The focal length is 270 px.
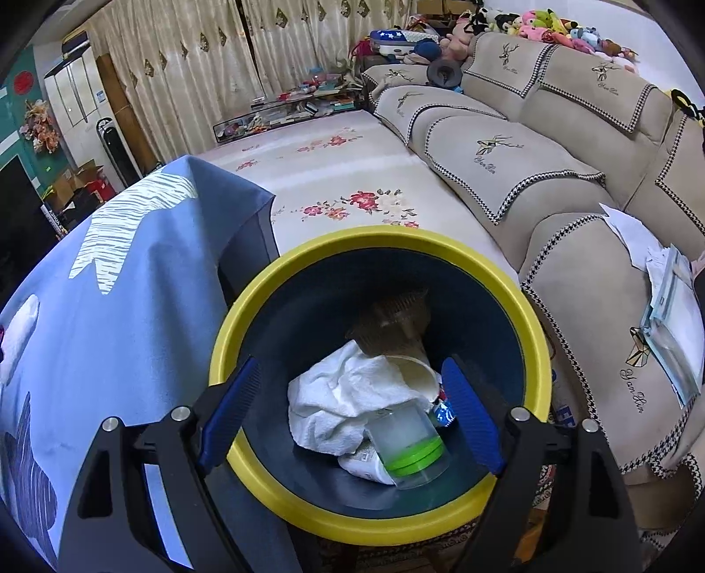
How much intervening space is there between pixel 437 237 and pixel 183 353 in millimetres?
207

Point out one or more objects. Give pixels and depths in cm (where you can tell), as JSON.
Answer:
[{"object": "bin", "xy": [536, 353], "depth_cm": 14.4}, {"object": "brown tray", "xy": [392, 326], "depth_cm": 24.9}, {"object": "sofa", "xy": [551, 176], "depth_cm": 58.4}, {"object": "white cloth", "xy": [348, 397], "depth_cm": 21.2}, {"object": "clear cup", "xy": [408, 445]}]

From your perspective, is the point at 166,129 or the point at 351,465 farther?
the point at 166,129

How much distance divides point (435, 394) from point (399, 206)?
0.884m

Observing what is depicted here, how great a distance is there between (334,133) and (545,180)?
1.392 metres

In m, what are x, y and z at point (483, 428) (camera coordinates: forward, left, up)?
(0.069, -0.041, -0.043)

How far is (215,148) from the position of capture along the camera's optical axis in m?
1.887

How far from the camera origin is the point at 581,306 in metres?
0.441

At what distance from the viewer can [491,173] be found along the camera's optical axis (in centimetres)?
70.5

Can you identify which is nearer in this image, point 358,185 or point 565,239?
point 565,239

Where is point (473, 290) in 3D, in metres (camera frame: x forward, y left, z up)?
(0.206, -0.101, -0.001)

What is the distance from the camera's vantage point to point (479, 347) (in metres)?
0.216

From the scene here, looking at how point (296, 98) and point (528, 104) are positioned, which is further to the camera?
point (296, 98)

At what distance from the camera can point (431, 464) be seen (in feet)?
0.587

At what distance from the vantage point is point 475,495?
10.4 cm

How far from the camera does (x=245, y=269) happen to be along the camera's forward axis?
38.7cm

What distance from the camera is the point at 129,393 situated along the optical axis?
4.32 inches

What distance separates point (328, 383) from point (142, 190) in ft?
0.965
